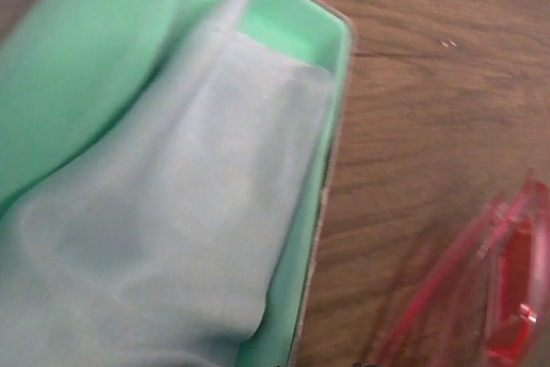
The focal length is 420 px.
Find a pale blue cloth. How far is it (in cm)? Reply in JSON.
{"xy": [119, 281], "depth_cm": 10.0}
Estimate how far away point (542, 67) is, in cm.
27.3
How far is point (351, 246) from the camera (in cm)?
14.6
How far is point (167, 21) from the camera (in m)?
0.14
